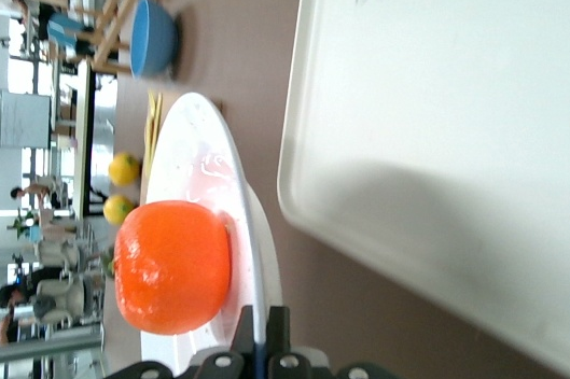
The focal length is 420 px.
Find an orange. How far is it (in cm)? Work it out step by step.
Pixel: (171, 256)
Opposite edges: (172, 200), (172, 333)
Apparent span = 333 - 200 = 133 px
Actual span ~ 6.5 cm
Distance from the camera = focal length * actual span / apparent span = 420 * 6.5 / 133 = 20.5 cm
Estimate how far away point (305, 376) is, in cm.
11.2
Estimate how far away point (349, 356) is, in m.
0.304
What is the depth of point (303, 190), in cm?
36.1
